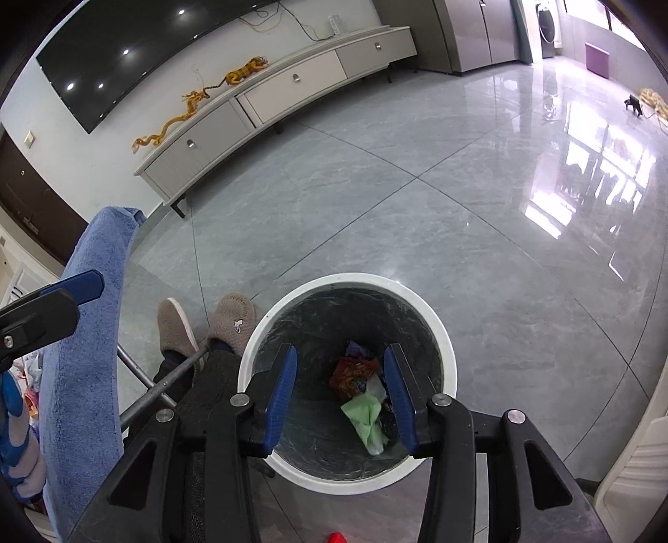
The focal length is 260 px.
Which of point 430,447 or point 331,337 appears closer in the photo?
point 430,447

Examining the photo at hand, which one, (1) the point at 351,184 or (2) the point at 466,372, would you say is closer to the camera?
(2) the point at 466,372

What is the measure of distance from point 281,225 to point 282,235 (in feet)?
0.156

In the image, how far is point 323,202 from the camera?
802 mm

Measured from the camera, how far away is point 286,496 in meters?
0.401

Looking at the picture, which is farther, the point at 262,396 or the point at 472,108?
the point at 472,108

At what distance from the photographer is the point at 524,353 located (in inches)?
15.22

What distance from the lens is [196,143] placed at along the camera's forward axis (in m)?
0.992

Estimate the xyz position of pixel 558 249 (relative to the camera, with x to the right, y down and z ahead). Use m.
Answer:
(0.523, -0.084, 0.446)

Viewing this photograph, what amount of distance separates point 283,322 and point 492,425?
281 millimetres

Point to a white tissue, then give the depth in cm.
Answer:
[375, 386], 36.5 cm

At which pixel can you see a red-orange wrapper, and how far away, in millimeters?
(353, 374), 402 millimeters

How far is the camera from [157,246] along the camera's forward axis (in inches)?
47.01

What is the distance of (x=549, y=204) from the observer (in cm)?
50.6

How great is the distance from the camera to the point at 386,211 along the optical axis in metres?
0.684

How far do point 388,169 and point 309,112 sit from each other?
91.4cm

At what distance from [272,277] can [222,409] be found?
66.8cm

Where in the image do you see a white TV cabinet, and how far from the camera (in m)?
(284, 87), 1.021 m

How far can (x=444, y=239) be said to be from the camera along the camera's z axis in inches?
22.68

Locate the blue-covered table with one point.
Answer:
[87,334]

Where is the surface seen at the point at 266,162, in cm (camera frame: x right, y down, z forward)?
(-35.7, -59.1, 112.3)
